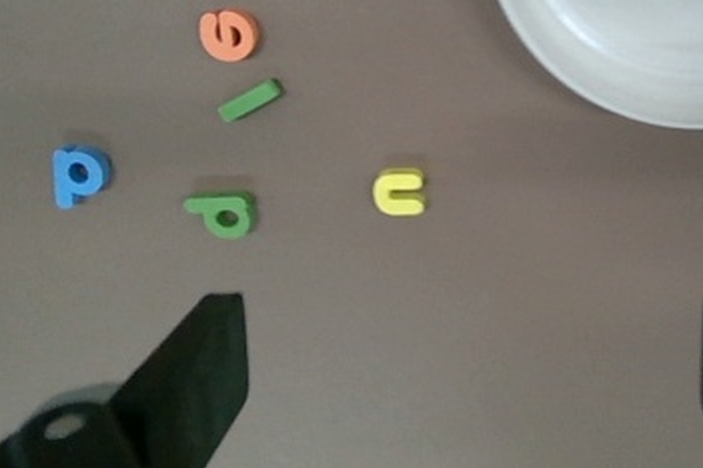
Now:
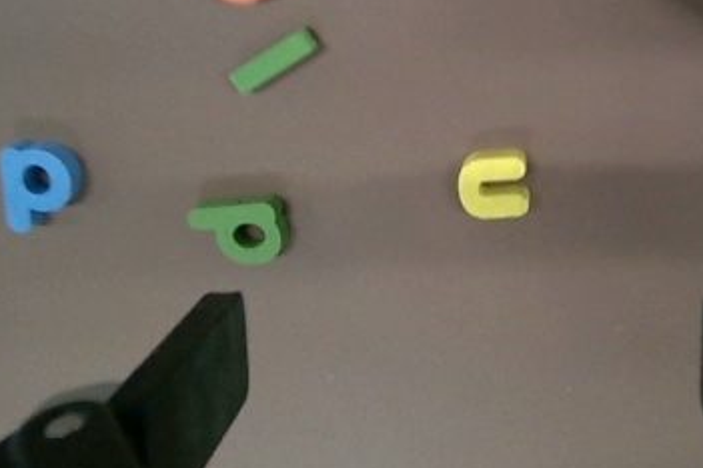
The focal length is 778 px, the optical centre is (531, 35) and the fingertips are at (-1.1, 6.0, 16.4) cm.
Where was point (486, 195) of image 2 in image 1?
[394, 199]
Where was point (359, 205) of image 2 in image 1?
[305, 200]
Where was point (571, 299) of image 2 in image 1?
[452, 272]
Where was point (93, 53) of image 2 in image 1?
[122, 88]
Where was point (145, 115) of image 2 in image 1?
[157, 131]
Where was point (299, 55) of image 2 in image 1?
[267, 97]
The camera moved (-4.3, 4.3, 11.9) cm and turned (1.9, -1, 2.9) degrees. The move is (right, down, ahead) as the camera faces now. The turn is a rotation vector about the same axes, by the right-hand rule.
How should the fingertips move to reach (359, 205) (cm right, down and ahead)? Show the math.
Same point in image 1: (305, 200)
Lens distortion: small
With the camera's turn undone = (305, 200) rotated by (-1.9, 1, -2.9) degrees = (327, 237)
Parallax in x = 327 - 359 = -32 px
Pixels from centre = 327 - 531 = -204 px
Depth = (focal length · move right - pixels from centre · move ahead) / parallax = (778 · (-4.3) - (-204) · 11.9) / (-32) = (-3345.4 - (-2427.6)) / (-32) = -917.8 / (-32) = 28.7 cm
Right of the camera = (x - centre x) · depth / focal length = (359 - 531) · 28.7 / 778 = -6.3 cm
Down from the camera = (y - centre y) · depth / focal length = (205 - 35) · 28.7 / 778 = 6.3 cm
From the fingertips = (right, down, depth) - fingertips = (-6.3, 6.3, 28.7) - (-1.1, 6.0, 16.4) = (-5.2, 0.3, 12.3) cm
Would closing now pinch that exact spot? no
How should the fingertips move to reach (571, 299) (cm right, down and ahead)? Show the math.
Same point in image 1: (452, 272)
Lens distortion: small
With the camera's turn undone = (452, 272) rotated by (-1.9, 1, -2.9) degrees = (478, 304)
Parallax in x = 478 - 571 = -93 px
Pixels from centre = 478 - 531 = -53 px
Depth = (focal length · move right - pixels from centre · move ahead) / parallax = (778 · (-4.3) - (-53) · 11.9) / (-93) = (-3345.4 - (-630.7)) / (-93) = -2714.7 / (-93) = 29.2 cm
Right of the camera = (x - centre x) · depth / focal length = (571 - 531) · 29.2 / 778 = 1.5 cm
Down from the camera = (y - centre y) · depth / focal length = (299 - 35) · 29.2 / 778 = 9.9 cm
From the fingertips = (right, down, depth) - fingertips = (1.5, 9.9, 29.2) - (-1.1, 6.0, 16.4) = (2.6, 3.9, 12.8) cm
Would closing now pinch that exact spot? no
